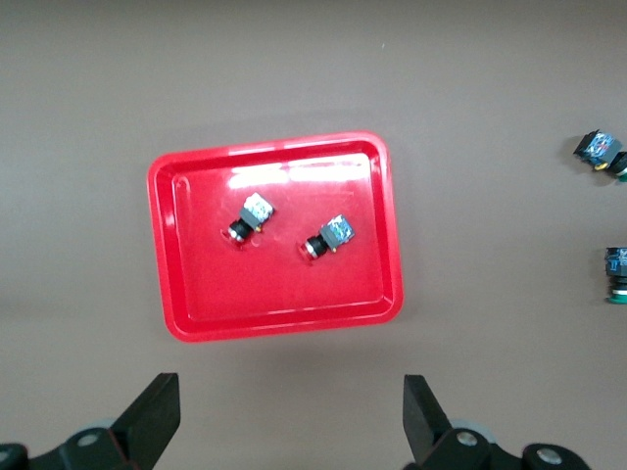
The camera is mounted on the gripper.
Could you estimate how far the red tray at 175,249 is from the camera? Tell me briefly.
Somewhere near 54.3 cm.

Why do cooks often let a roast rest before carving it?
Resting helps the meat keep more of its juices when it is cut.

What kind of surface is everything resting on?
A plain grey surface

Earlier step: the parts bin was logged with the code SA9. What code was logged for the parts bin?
SA9

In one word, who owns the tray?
Unknown

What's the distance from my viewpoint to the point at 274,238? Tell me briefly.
Roughly 54.5 cm.

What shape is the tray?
Rectangular with rounded corners

